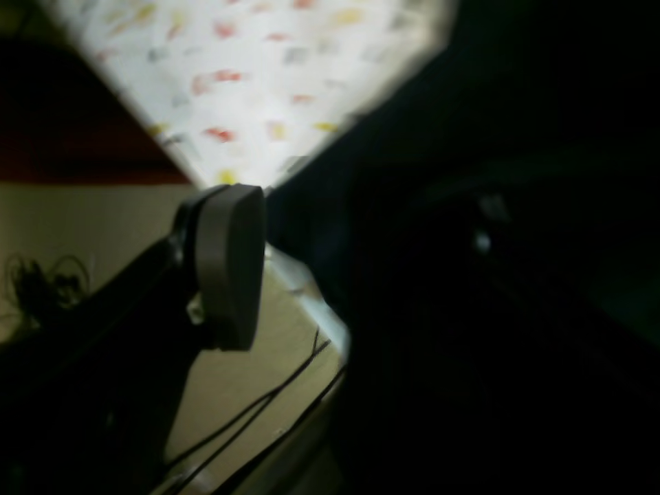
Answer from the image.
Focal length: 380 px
- How much distance lies between the surface at 216,45 and the surface at 201,108, point to point in mm?
- roughly 38 millimeters
- Estimate the camera's range to the surface at 339,97. In mm, please.
- 192 millimeters from the camera.
- What's the 3D distance the surface at 339,97 to the surface at 298,152 in mm?
- roughly 37 millimeters
- What's the z-distance of the surface at 366,50 from the camera in mm?
- Close to 182 millimeters.
- How far away does the surface at 298,152 sit from the point where this was shot in mm?
- That's 209 millimeters.
